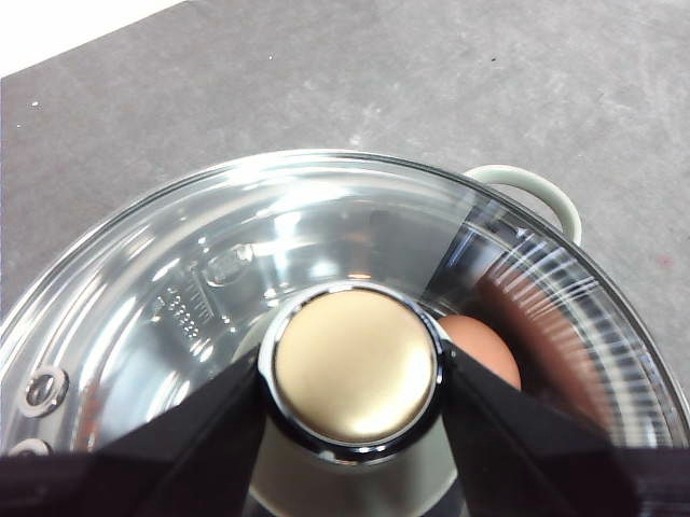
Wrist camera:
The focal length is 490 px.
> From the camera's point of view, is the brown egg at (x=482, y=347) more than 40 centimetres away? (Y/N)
N
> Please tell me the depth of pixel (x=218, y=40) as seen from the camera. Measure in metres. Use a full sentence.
From the lens, pixel (x=218, y=40) is about 0.508 metres away.
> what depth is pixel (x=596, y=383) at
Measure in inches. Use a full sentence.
The estimated depth of pixel (x=596, y=383) from the camera is 8.2 inches.
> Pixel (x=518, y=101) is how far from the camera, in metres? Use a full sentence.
Along the camera's viewing axis, pixel (x=518, y=101) is 0.477 metres out.
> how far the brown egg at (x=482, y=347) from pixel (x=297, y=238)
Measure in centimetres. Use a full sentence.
The straight-line distance between the brown egg at (x=482, y=347) and pixel (x=297, y=238) is 11.2 centimetres.
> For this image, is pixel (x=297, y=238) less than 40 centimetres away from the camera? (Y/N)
Y
